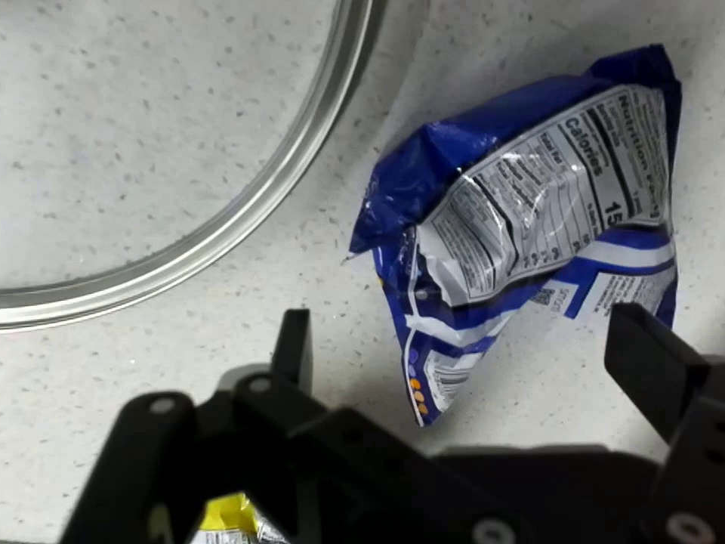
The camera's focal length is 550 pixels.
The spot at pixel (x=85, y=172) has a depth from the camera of 7.8 in.
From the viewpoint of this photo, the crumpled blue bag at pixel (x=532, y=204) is 7.7 in away.
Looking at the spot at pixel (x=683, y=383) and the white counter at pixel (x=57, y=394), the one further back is the white counter at pixel (x=57, y=394).
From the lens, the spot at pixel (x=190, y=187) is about 8.3 in away.
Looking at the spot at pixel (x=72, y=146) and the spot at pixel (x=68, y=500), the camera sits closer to the spot at pixel (x=72, y=146).
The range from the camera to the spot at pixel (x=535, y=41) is 8.3 in.
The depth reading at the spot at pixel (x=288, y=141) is 8.2 in.
